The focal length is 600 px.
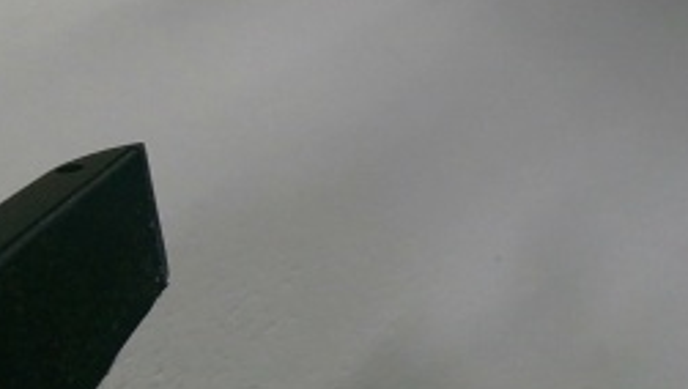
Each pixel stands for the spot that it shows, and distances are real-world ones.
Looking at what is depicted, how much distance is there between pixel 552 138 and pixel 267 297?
0.323 feet

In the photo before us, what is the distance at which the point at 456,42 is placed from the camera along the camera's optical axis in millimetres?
213

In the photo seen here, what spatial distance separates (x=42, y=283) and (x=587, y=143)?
0.156 meters

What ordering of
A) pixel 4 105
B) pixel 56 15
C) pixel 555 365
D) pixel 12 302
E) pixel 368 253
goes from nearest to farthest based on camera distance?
pixel 12 302
pixel 555 365
pixel 368 253
pixel 4 105
pixel 56 15

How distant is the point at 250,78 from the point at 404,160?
66mm

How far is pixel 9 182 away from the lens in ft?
0.634

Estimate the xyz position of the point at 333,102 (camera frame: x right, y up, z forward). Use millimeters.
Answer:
(-3, 31, 200)

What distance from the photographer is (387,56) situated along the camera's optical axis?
0.212m

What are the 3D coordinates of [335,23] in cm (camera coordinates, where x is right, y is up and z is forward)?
(-0.3, 6.5, 22.5)

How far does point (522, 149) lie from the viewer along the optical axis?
180mm

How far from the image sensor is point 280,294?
0.159 meters

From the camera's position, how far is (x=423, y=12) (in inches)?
8.86

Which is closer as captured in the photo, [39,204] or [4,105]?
[39,204]

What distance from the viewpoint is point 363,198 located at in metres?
0.175

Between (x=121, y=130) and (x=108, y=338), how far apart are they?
13.2 cm

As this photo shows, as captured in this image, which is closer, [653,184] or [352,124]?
[653,184]

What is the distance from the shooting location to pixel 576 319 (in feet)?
0.476

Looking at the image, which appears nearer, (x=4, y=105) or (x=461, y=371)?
(x=461, y=371)

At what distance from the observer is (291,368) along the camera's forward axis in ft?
0.483

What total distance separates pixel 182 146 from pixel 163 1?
0.266ft

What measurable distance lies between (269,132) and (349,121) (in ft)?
0.084

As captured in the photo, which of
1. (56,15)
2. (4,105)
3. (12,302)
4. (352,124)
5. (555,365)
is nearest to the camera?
(12,302)

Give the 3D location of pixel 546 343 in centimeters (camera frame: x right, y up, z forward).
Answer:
(5.0, -3.7, 14.2)
